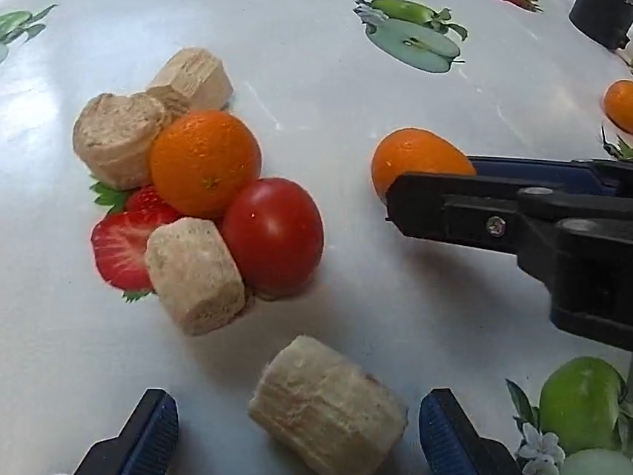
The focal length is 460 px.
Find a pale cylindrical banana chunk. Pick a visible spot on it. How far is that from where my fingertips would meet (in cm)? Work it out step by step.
Where the fingertips would meet: pixel (297, 398), depth ≈ 13.1 cm
Pale cylindrical banana chunk: pixel (313, 402), depth ≈ 10.6 cm
Ahead = object depth - fingertip depth = 10.6 - 13.1 = -2.5 cm
Right of the fingertips ≈ 0.4 cm
Down from the fingertips ≈ -0.5 cm
Distance = sqrt(ahead^2 + right^2 + down^2) = sqrt((-2.5)^2 + 0.4^2 + (-0.5)^2) = 2.6 cm
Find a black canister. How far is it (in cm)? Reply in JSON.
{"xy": [606, 8], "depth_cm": 28.0}
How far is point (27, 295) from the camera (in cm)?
13.5
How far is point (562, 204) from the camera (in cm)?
7.5
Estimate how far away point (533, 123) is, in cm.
21.7
